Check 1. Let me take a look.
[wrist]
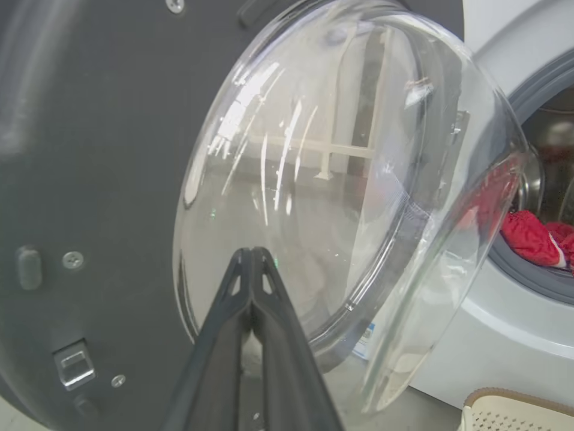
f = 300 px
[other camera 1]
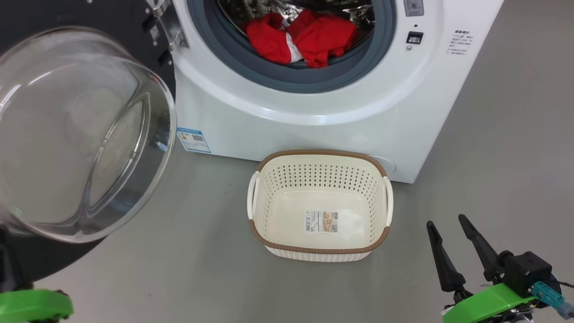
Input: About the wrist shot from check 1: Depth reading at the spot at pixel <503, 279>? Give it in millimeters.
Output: 451 mm.
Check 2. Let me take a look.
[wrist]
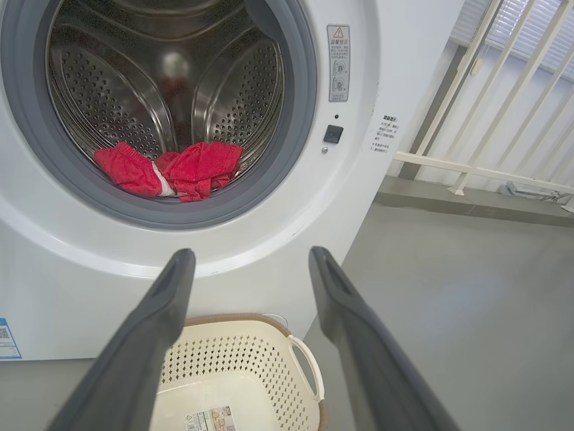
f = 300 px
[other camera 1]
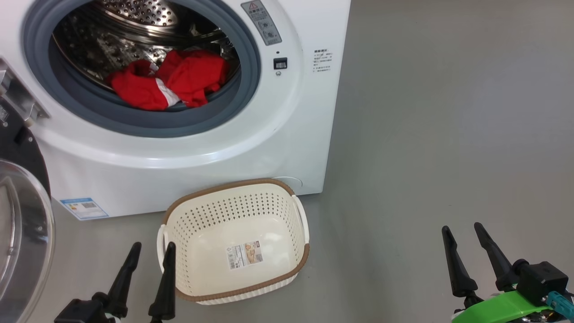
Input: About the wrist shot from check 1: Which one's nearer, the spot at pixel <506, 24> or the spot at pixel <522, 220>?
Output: The spot at pixel <506, 24> is closest.
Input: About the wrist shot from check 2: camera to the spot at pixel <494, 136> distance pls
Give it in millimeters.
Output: Maybe 1463 mm.
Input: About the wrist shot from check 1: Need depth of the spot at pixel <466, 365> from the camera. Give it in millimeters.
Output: Around 520 mm.
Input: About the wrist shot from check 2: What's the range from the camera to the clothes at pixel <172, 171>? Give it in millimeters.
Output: It's about 423 mm away.
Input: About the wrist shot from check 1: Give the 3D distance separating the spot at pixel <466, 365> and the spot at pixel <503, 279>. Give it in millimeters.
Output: The distance is about 173 mm.
